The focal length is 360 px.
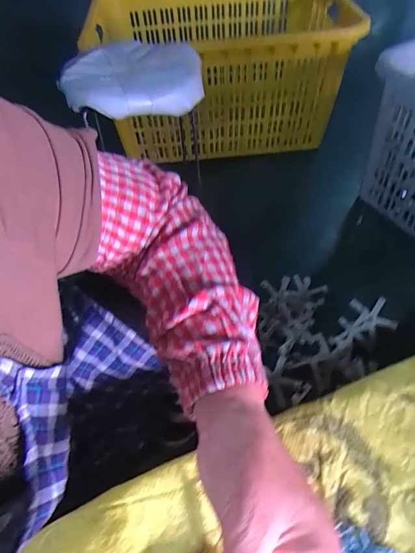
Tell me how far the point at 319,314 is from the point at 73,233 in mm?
697

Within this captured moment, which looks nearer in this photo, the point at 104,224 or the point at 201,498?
the point at 104,224

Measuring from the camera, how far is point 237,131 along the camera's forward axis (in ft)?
3.915

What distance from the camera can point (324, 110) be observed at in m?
1.160

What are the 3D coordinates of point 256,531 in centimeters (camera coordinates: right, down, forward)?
(2.5, 13.2, 18.8)

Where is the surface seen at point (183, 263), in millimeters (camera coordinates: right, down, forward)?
(-20, -11, 305)

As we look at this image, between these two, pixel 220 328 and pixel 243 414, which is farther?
pixel 220 328

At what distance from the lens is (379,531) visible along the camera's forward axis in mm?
308

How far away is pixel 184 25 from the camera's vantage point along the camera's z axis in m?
1.282

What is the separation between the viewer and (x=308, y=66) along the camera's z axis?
1013 mm

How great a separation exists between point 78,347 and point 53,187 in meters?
0.232

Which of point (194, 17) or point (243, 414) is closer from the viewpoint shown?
point (243, 414)

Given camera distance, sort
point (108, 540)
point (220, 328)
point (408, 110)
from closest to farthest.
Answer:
1. point (220, 328)
2. point (108, 540)
3. point (408, 110)

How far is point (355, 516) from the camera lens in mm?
315

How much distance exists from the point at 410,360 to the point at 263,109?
0.973 metres

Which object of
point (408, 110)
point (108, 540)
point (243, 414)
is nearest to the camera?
point (243, 414)

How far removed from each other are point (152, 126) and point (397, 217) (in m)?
0.783

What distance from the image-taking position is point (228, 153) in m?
1.253

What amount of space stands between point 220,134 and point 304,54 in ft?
1.140

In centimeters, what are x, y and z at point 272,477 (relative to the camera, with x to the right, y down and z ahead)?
(3.7, 11.3, 20.6)

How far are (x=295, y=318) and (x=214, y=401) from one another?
60.8 cm

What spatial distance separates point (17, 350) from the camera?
0.855 ft

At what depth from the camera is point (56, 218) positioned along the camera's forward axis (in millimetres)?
252
